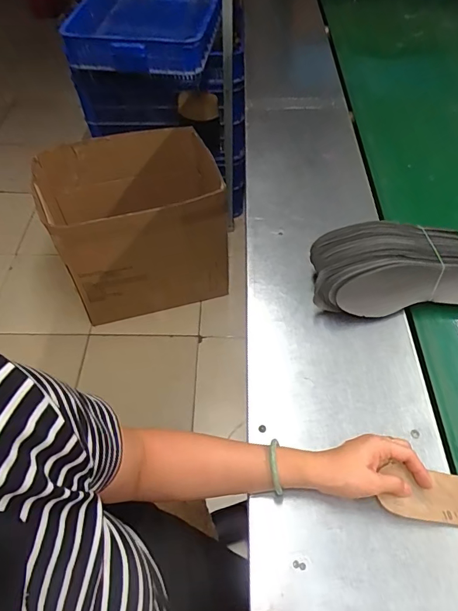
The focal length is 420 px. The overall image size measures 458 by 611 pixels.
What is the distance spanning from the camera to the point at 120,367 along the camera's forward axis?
1442 millimetres

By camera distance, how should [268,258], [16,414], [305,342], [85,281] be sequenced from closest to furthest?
[16,414] → [305,342] → [268,258] → [85,281]

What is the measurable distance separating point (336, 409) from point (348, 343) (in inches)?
4.31

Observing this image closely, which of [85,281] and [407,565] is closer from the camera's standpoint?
[407,565]

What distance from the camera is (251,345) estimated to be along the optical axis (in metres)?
0.61

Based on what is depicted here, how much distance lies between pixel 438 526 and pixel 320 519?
0.13 metres

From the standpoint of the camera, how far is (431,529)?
473mm

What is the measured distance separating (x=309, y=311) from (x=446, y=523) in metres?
0.32

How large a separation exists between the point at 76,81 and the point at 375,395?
1.38 m

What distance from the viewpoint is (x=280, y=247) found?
743 mm

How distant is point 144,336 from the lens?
1510mm

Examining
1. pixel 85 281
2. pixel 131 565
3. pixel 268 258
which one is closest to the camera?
pixel 131 565

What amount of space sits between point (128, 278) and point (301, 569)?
1.08 meters

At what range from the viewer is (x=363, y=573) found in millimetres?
448

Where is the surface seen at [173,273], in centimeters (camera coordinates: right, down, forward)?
(-19.0, -11.1, 142.8)

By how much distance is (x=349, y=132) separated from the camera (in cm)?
90.4

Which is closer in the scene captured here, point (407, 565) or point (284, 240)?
point (407, 565)

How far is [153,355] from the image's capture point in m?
1.48

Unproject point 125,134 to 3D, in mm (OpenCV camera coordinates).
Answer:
(-358, -593, 1444)

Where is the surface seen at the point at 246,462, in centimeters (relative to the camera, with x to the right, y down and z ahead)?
(2.0, 17.8, 47.1)

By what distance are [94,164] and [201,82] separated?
1.568ft

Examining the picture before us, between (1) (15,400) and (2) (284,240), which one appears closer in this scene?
(1) (15,400)

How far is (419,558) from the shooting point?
45.6 centimetres
